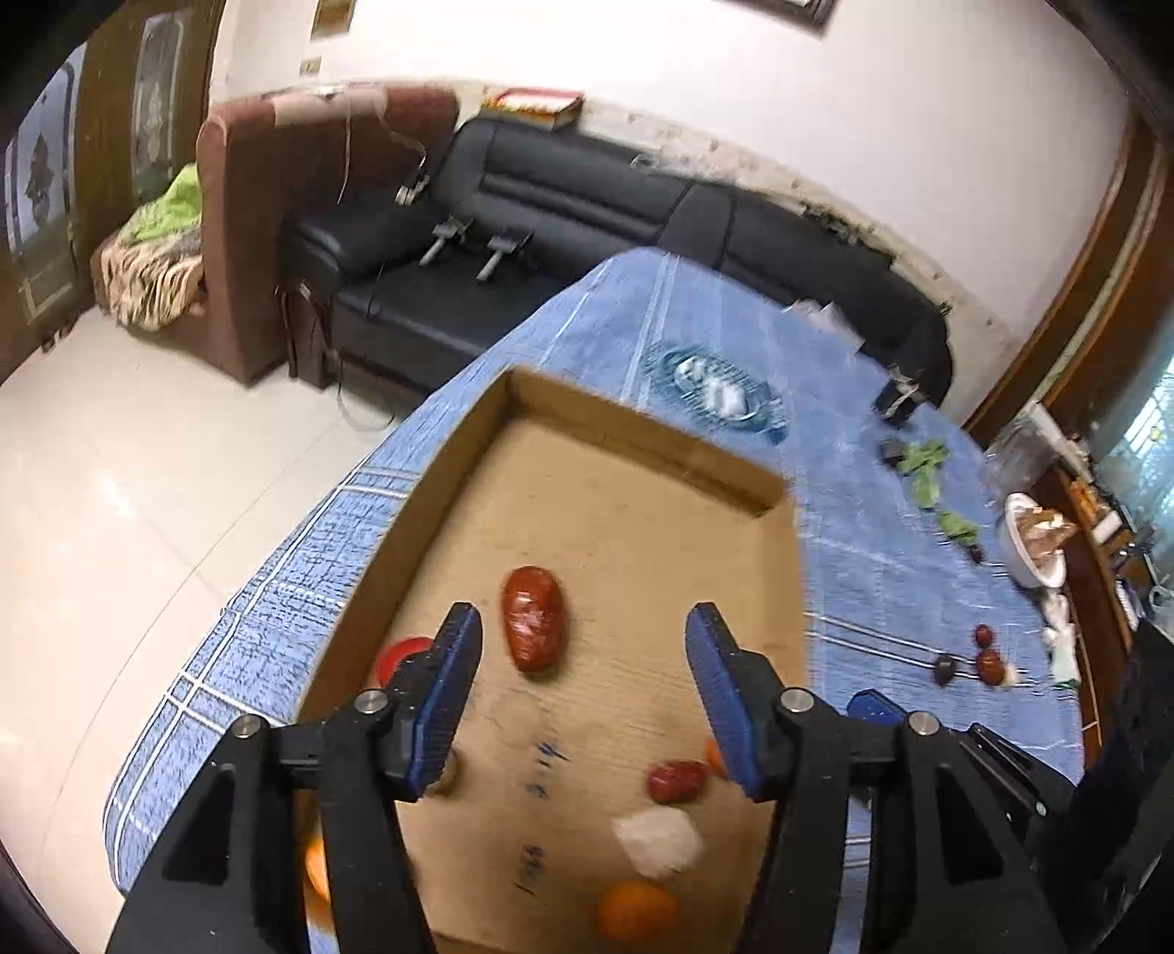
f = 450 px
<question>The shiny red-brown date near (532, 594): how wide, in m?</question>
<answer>Just about 0.027 m.</answer>
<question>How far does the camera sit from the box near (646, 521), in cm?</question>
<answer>26.8 cm or so.</answer>
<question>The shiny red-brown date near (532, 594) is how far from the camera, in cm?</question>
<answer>Looks like 18.7 cm.</answer>
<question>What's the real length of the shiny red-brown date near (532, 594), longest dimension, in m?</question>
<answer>It's about 0.046 m long.</answer>
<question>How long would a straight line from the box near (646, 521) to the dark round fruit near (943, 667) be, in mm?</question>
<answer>Close to 275 mm.</answer>
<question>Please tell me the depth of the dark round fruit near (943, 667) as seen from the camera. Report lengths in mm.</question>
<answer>253 mm or so.</answer>
